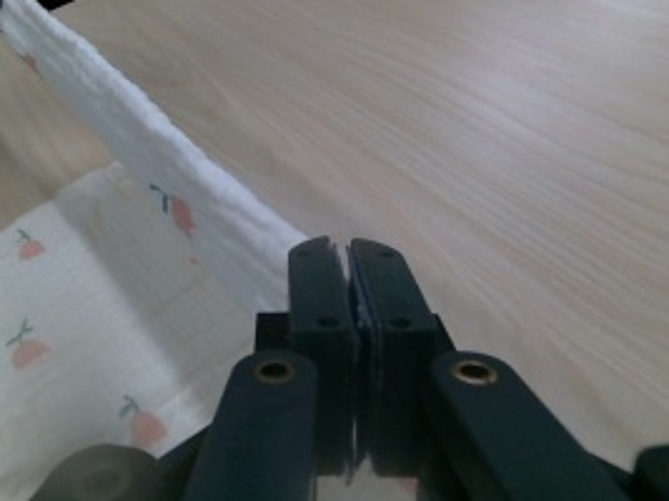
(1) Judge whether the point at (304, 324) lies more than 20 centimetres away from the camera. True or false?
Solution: False
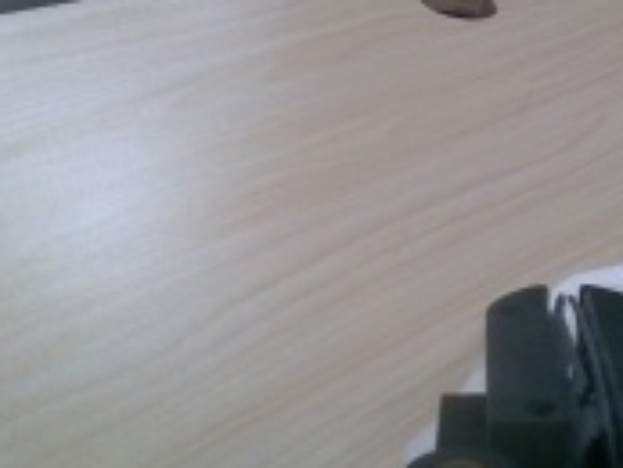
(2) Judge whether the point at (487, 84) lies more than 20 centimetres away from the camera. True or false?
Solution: True
